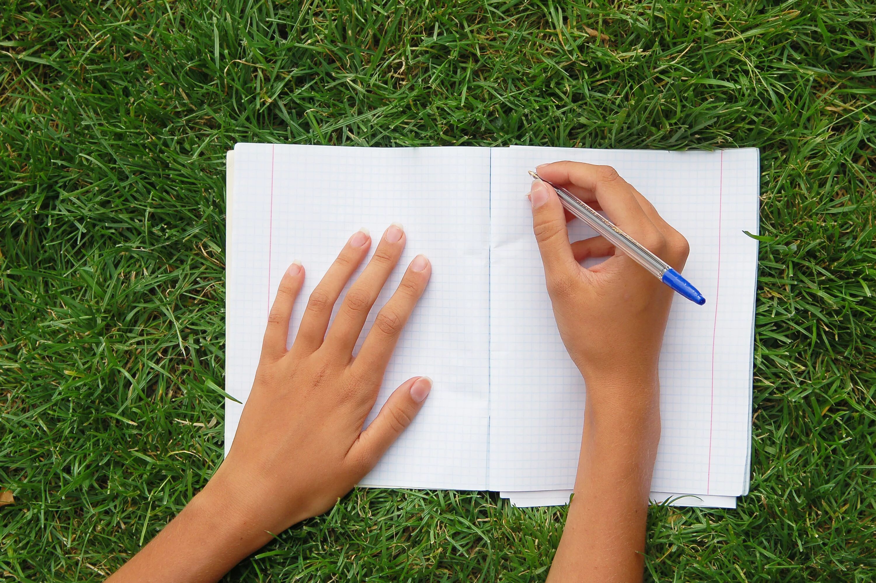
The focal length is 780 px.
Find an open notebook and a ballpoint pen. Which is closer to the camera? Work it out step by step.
Open notebook: pixel (505, 306), depth: about 51.4 cm
Ballpoint pen: pixel (625, 242), depth: about 46.1 cm
Compare the depths: 46.1 < 51.4
Closer: ballpoint pen
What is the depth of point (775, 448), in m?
0.51
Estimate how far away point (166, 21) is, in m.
0.53
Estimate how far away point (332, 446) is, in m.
0.50
